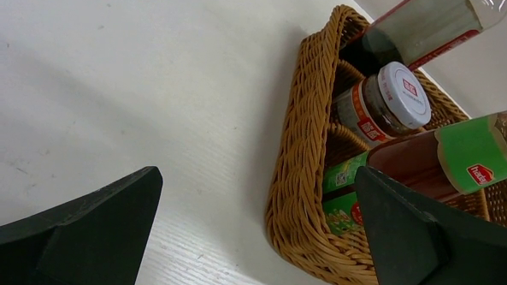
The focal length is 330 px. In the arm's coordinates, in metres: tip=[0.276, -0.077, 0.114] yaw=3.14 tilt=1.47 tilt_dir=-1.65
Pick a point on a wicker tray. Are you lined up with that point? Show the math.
Wicker tray: pixel (316, 143)
Going straight down, the gripper lands at: (164, 228)
Gap right in the picture ≈ 0.084 m
Gap up in the picture ≈ 0.065 m
Picture right, in the arm's axes = (cos(yaw), sin(yaw)) = (cos(3.14), sin(3.14)) = (-1.000, 0.002)
Picture up, in the arm's axes = (-sin(yaw), cos(yaw)) = (-0.002, -1.000)
Move = gap right × picture right + gap up × picture up = 0.084 × (-1.000, 0.002) + 0.065 × (-0.002, -1.000) = (-0.084, -0.065) m
Target = tip + move = (0.276, -0.077) + (-0.084, -0.065) = (0.192, -0.142) m
Length of the move = √((-0.084)² + (-0.065)²) = 0.106 m
Lined up (within 0.02 m)? 0.106 ≥ 0.02, so no
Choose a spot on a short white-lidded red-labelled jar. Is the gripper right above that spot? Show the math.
Short white-lidded red-labelled jar: pixel (385, 109)
Going straight down, the gripper lands at: (164, 228)
Gap right in the picture ≈ 0.133 m
Gap up in the picture ≈ 0.100 m
Picture right, in the arm's axes = (cos(yaw), sin(yaw)) = (cos(3.14), sin(3.14)) = (-1.000, 0.002)
Picture up, in the arm's axes = (-sin(yaw), cos(yaw)) = (-0.002, -1.000)
Move = gap right × picture right + gap up × picture up = 0.133 × (-1.000, 0.002) + 0.100 × (-0.002, -1.000) = (-0.133, -0.100) m
Target = tip + move = (0.276, -0.077) + (-0.133, -0.100) = (0.143, -0.177) m
Length of the move = √((-0.133)² + (-0.100)²) = 0.166 m
Lined up (within 0.02 m)? 0.166 ≥ 0.02, so no
